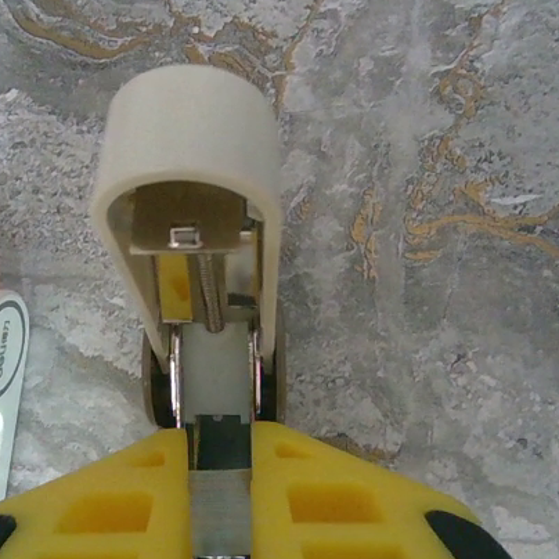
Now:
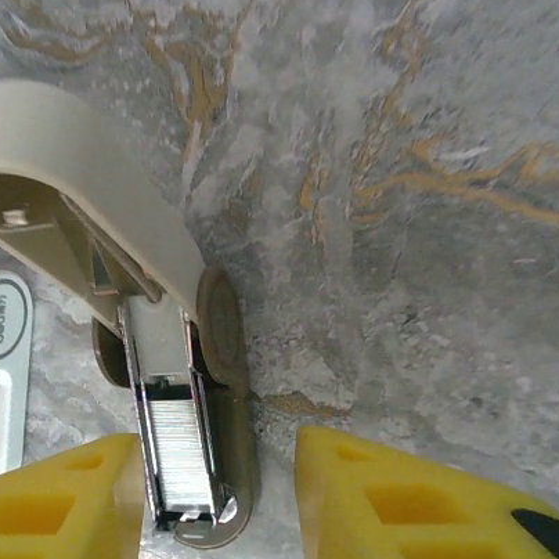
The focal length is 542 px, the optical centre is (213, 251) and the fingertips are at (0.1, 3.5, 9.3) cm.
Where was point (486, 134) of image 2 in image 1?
[534, 183]
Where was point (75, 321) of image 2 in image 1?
[82, 353]
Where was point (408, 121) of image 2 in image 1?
[462, 162]
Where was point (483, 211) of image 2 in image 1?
[530, 255]
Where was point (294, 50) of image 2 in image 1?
[350, 79]
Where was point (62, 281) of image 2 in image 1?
[147, 307]
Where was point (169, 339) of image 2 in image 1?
[227, 375]
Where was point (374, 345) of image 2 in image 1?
[423, 384]
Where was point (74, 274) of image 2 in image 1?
[151, 299]
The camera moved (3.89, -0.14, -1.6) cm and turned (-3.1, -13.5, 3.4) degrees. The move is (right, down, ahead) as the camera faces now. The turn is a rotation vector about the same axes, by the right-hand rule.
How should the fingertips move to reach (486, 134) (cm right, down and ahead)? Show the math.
Match in image 1: (534, 183)
Lens distortion: small
Without the rotation = (534, 183) rotated by (3.1, 13.5, -3.4) degrees = (737, 109)
Parallax in x = 737 - 486 = 251 px
Pixels from centre = 737 - 213 = 524 px
Depth = (focal length * move right - pixels from centre * move ahead) / parallax = (542 * 3.89 - 524 * (-1.6)) / 251 = (2108.38 - (-838.4)) / 251 = 2946.78 / 251 = 11.7 cm
Right of the camera = (x - centre x) * depth / focal length = (486 - 213) * 11.7 / 542 = 5.9 cm
Down from the camera = (y - centre y) * depth / focal length = (134 - 251) * 11.7 / 542 = -2.5 cm
From the fingertips = (right, down, depth) - fingertips = (5.9, -2.5, 11.7) - (0.1, 3.5, 9.3) = (5.8, -6.0, 2.4) cm
Between the fingers? no
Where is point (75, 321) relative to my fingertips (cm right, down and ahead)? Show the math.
Match in image 1: (82, 353)
Lens distortion: small
Without the rotation = (82, 353) rotated by (3.1, 13.5, -3.4) degrees = (218, 324)
Parallax in x = 218 - 75 = 143 px
Pixels from centre = 218 - 213 = 5 px
Depth = (focal length * move right - pixels from centre * move ahead) / parallax = (542 * 3.89 - 5 * (-1.6)) / 143 = (2108.38 - (-8)) / 143 = 2116.38 / 143 = 14.8 cm
Right of the camera = (x - centre x) * depth / focal length = (75 - 213) * 14.8 / 542 = -3.8 cm
Down from the camera = (y - centre y) * depth / focal length = (321 - 251) * 14.8 / 542 = 1.9 cm
From the fingertips = (right, down, depth) - fingertips = (-3.8, 1.9, 14.8) - (0.1, 3.5, 9.3) = (-3.9, -1.6, 5.5) cm
Between the fingers? no
